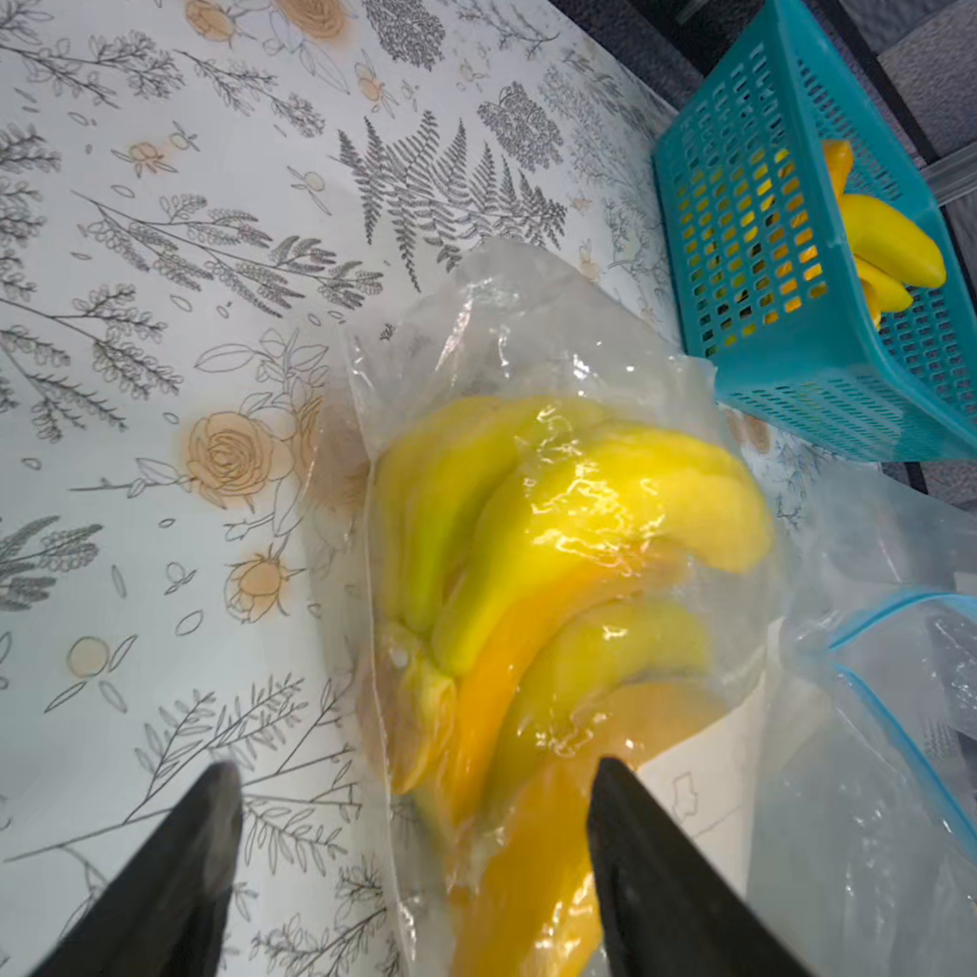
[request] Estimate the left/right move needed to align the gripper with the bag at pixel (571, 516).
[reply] 1.7 in right
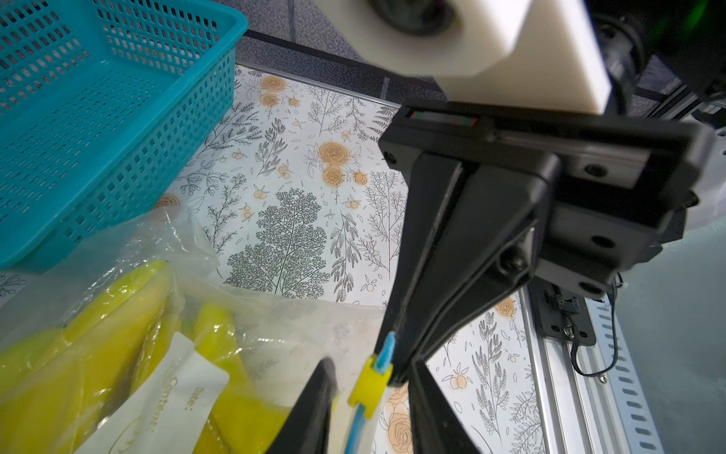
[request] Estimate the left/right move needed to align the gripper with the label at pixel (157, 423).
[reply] 5.0 in left
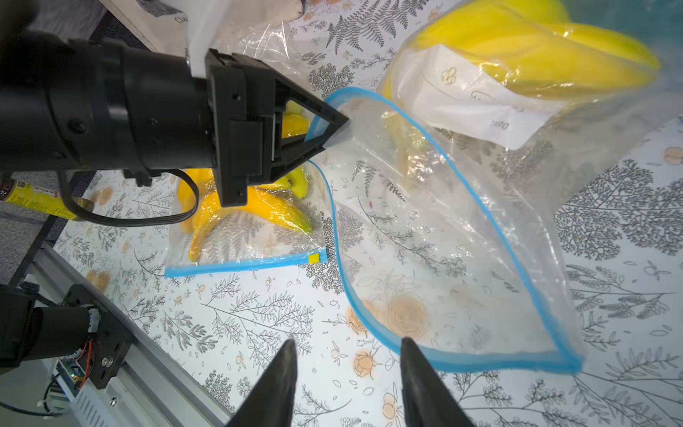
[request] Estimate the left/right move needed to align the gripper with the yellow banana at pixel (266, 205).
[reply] 3.7 in left
